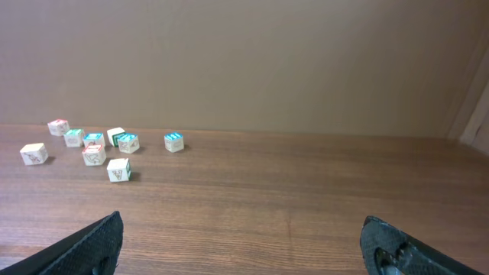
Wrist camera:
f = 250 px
Quick sanity check: is the line drawing at (118, 173) closer than 20 centimetres to the end effector tips? Write 1 for yes and 0 for no.
Answer:
0
